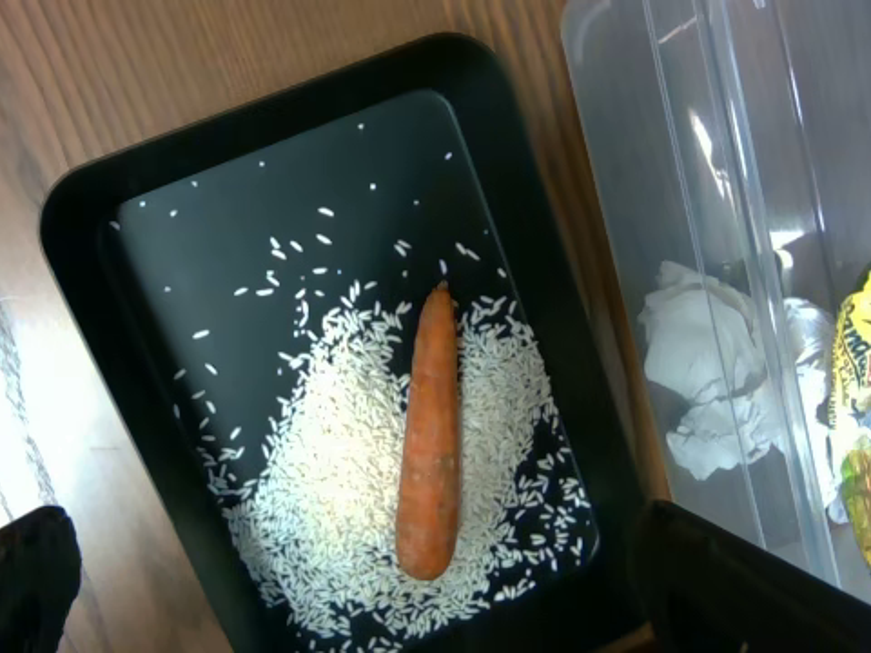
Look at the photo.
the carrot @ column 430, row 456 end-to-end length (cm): 12.8
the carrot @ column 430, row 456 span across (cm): 2.2
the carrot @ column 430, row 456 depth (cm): 25.6
